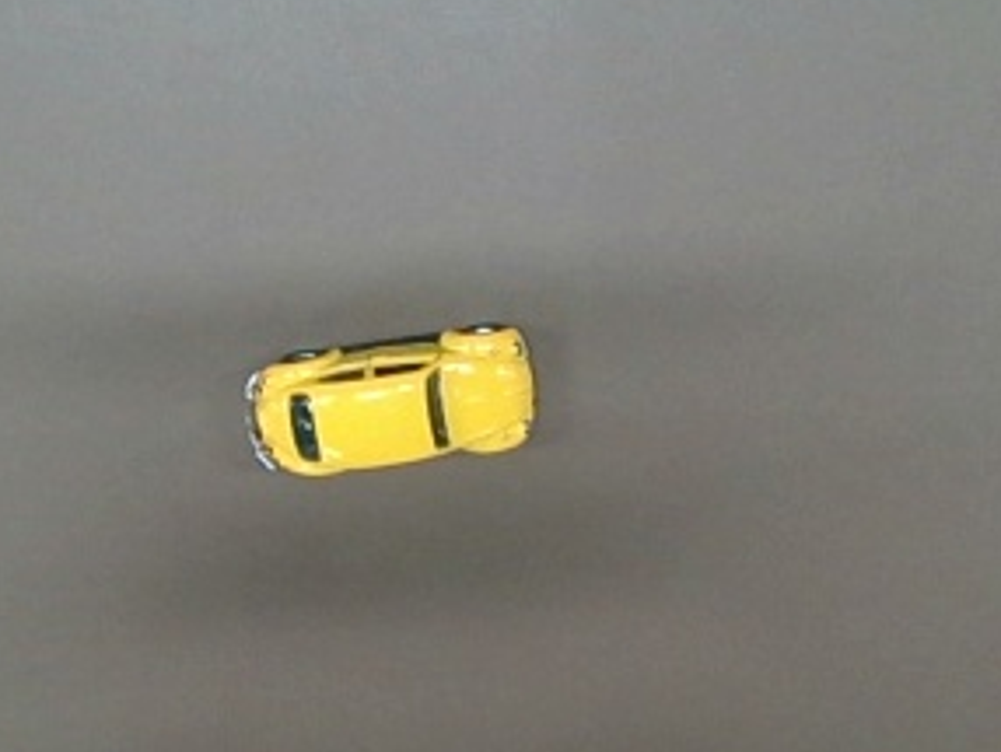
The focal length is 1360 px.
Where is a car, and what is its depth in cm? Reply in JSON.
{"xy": [425, 393], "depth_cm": 50.0}
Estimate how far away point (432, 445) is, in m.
0.51
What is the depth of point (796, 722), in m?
0.57
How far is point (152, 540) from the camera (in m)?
0.55
